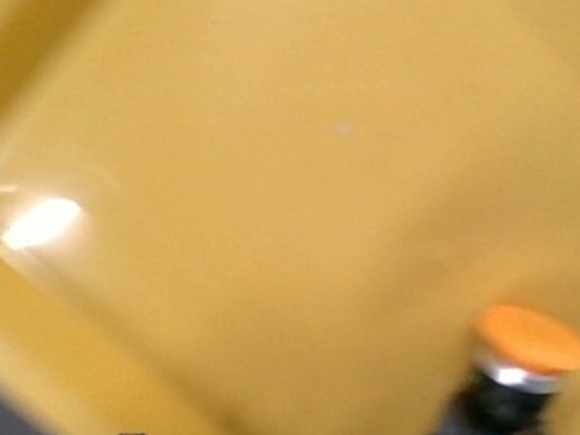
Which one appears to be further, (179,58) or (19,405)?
(19,405)

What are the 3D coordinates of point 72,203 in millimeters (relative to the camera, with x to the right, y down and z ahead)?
(-79, -5, 237)

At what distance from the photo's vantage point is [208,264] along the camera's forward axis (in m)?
0.235

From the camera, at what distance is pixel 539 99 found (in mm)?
214

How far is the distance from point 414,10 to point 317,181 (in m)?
0.069

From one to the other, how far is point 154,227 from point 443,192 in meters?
0.107

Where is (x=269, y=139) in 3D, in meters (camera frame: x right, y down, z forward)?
(-0.007, -0.028, 0.226)

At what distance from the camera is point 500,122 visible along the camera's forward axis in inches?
8.51

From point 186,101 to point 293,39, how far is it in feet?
0.144

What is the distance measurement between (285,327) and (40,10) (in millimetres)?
135

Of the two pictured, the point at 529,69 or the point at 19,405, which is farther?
the point at 19,405

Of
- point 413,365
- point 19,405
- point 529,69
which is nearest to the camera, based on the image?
point 529,69

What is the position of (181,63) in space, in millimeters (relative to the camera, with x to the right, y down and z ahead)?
(-38, -54, 224)

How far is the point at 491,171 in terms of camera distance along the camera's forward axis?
0.219m

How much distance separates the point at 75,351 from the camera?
0.229 meters

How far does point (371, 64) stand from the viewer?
0.218 meters

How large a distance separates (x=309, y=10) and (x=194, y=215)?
8.4cm

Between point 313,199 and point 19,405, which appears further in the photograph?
point 19,405

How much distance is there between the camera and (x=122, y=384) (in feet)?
0.756

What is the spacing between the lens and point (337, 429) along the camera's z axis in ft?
0.790

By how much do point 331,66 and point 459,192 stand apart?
64mm

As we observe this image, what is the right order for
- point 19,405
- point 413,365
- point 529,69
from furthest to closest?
point 19,405 → point 413,365 → point 529,69

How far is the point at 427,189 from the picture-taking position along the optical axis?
22.3 cm
